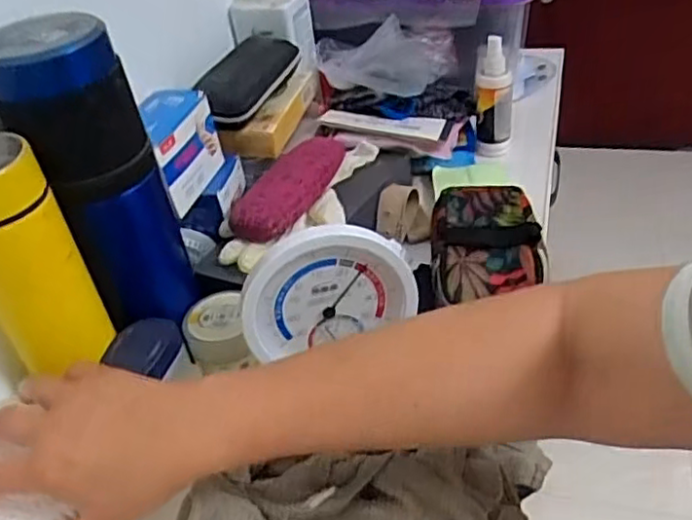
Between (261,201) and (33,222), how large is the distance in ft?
0.697

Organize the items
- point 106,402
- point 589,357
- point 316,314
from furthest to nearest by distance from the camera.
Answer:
point 316,314, point 106,402, point 589,357

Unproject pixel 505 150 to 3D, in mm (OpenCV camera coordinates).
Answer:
(184, -126, 753)

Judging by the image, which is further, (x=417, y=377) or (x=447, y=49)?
(x=447, y=49)

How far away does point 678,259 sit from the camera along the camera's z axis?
8.551 ft

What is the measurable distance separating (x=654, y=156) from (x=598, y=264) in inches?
17.98

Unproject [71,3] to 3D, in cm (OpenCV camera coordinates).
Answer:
(-50.1, -46.8, 120.6)

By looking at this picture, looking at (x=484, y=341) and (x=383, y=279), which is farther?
(x=383, y=279)

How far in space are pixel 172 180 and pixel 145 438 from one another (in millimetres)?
268

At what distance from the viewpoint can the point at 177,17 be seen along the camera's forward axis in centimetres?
120.7

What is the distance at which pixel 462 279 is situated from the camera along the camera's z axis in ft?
1.818

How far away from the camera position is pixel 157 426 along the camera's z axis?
350 millimetres

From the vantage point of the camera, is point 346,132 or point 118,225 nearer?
point 118,225

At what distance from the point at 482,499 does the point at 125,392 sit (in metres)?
0.218

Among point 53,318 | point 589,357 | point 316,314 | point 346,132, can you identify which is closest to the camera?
point 589,357

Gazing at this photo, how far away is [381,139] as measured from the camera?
67.6cm

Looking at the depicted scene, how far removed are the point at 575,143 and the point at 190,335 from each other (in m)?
2.203

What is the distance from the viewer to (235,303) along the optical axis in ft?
1.725

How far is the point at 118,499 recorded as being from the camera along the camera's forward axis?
35.3 centimetres

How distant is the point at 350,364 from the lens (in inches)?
13.83

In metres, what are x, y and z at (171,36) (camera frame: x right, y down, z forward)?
(-0.332, -0.426, 1.256)

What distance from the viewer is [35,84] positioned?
394 millimetres

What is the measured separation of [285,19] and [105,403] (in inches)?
19.53
